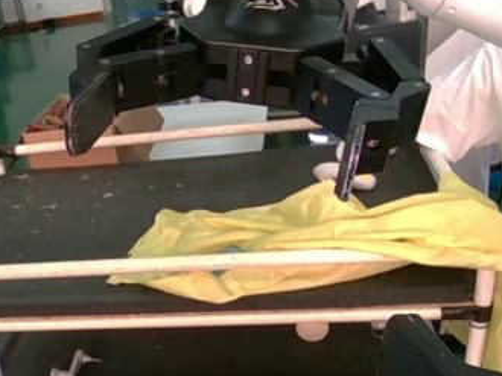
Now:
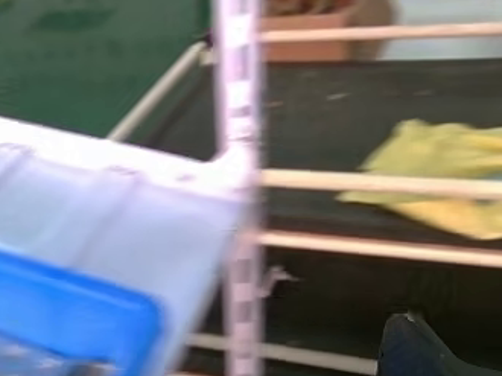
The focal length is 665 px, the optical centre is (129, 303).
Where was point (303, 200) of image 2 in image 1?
[78, 287]
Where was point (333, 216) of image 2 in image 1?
[101, 298]
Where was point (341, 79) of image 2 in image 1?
[112, 180]
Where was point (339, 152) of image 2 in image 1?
[112, 242]
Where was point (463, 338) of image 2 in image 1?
out of view
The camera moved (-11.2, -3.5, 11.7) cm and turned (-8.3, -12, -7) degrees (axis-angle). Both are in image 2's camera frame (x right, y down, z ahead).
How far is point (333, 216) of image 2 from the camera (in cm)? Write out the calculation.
Same point in image 1: (101, 298)
Lens distortion: small
Without the rotation = (101, 298) rotated by (8.3, 12, 7) degrees = (249, 205)
Disparity in x = 249 - 333 = -84 px
Pixels from centre = 249 - 129 = 120 px
Depth = (focal length * move right - pixels from centre * move ahead) / disparity = (665 * (-11.2) - 120 * 11.7) / (-84) = (-7448 - 1404) / (-84) = -8852 / (-84) = 105.4 cm
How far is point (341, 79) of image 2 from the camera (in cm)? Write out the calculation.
Same point in image 1: (112, 180)
Lens distortion: small
Without the rotation = (112, 180) rotated by (8.3, 12, 7) degrees = (277, 81)
Disparity in x = 277 - 341 = -64 px
Pixels from centre = 277 - 129 = 148 px
Depth = (focal length * move right - pixels from centre * move ahead) / disparity = (665 * (-11.2) - 148 * 11.7) / (-64) = (-7448 - 1731.6) / (-64) = -9179.6 / (-64) = 143.4 cm
